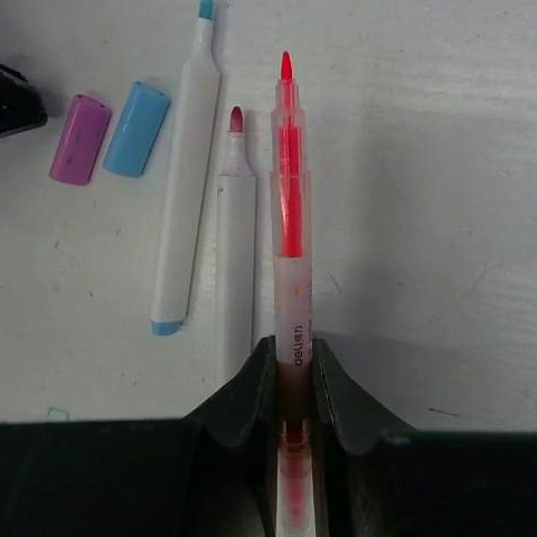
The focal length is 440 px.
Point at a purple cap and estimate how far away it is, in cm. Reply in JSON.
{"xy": [90, 116], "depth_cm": 14.9}
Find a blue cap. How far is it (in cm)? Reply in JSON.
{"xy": [147, 105], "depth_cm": 14.2}
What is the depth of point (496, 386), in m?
0.137
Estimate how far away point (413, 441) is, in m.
0.034
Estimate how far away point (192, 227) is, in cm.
15.0
